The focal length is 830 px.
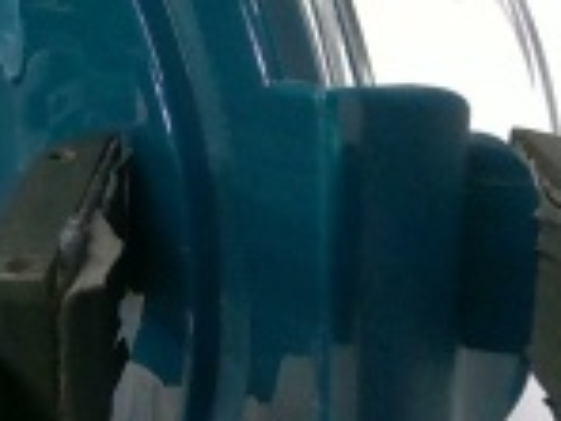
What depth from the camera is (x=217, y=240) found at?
0.090m

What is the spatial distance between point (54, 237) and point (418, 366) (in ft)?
0.121

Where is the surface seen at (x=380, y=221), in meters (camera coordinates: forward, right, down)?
(0.077, 0.009, 0.001)

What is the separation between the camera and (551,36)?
26.0cm

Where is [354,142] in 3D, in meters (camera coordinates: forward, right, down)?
(0.074, 0.007, -0.006)

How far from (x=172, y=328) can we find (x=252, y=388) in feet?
0.046

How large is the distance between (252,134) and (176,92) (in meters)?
0.013

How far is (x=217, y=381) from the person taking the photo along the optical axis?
96 mm

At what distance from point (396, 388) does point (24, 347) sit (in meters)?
0.035

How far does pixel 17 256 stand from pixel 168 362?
0.034 m

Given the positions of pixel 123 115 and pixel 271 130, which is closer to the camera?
pixel 271 130

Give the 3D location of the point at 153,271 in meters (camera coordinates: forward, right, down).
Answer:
(0.100, -0.015, 0.007)

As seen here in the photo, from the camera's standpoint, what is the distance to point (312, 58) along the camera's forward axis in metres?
0.082

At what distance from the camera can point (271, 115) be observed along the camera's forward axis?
0.079m

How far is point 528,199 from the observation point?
0.089 metres

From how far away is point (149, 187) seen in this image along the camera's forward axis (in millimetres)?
97

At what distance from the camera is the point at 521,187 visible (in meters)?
0.089

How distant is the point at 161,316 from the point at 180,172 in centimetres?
2.0

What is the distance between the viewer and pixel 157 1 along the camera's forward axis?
9.1 cm
